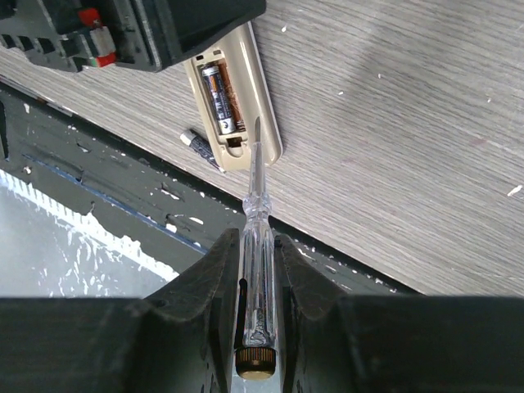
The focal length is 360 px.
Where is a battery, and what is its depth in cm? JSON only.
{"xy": [210, 71], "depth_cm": 21.4}
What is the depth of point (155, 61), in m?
0.124
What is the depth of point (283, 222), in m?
0.275
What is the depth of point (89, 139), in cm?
31.8
